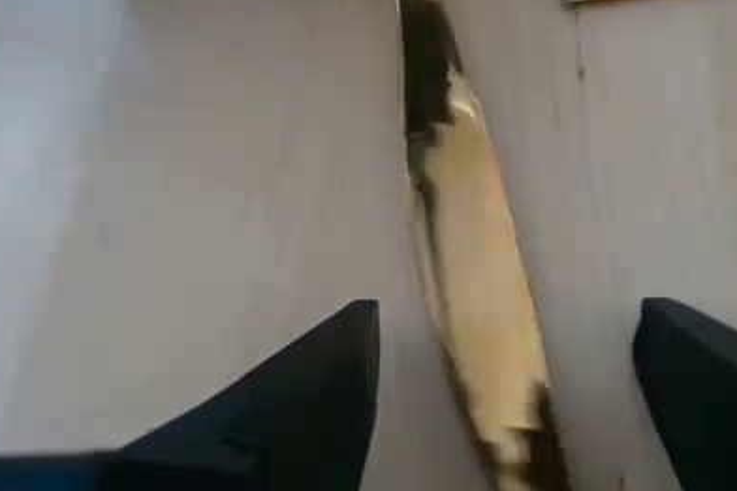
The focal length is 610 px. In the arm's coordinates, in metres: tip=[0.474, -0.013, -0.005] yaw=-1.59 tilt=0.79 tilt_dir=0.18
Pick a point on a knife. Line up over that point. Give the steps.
Knife: pixel (465, 237)
Going straight down, the gripper lands at: (514, 333)
Error right in the picture ≈ -0.007 m
Error up in the picture ≈ 0.015 m
Picture right, in the arm's axes = (cos(yaw), sin(yaw)) = (cos(-1.59), sin(-1.59)) = (-0.019, -1.000)
Picture up, in the arm's axes = (-sin(yaw), cos(yaw)) = (1.000, -0.019)
Move = error right × picture right + error up × picture up = -0.007 × (-0.019, -1.000) + 0.015 × (1.000, -0.019) = (0.015, 0.007) m
New position = tip + move = (0.474, -0.013) + (0.015, 0.007) = (0.489, -0.006) m
Distance to move = √(0.015² + 0.007²) = 0.017 m
Lined up before moving (within 0.02 m)? 0.017 < 0.02, so yes
